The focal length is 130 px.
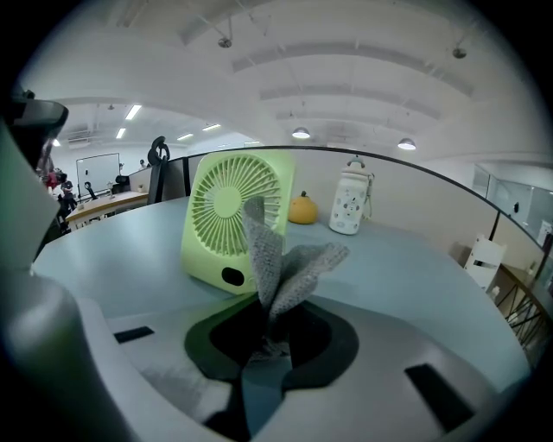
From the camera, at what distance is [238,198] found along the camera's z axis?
0.431 ft

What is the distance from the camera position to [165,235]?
25.1 centimetres

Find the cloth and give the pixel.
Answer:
(279, 256)

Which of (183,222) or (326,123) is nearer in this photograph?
(183,222)

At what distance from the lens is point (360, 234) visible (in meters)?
0.315

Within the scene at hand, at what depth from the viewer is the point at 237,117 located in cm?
292.9

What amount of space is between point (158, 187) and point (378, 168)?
42.39 inches

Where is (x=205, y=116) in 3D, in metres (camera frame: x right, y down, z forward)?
(-1.630, -2.454, 2.226)

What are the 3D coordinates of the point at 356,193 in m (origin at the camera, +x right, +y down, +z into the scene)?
(0.181, -0.072, 0.268)

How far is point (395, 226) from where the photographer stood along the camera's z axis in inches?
15.49

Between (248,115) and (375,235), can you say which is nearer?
(375,235)

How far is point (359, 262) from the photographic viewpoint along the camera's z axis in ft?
0.651

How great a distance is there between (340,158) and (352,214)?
0.245 m

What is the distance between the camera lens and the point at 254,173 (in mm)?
129

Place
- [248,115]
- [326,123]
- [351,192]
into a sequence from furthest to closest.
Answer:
[326,123], [248,115], [351,192]

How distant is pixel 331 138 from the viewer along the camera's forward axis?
476.1cm

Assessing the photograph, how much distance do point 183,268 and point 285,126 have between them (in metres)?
5.951

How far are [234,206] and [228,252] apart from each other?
0.048 m
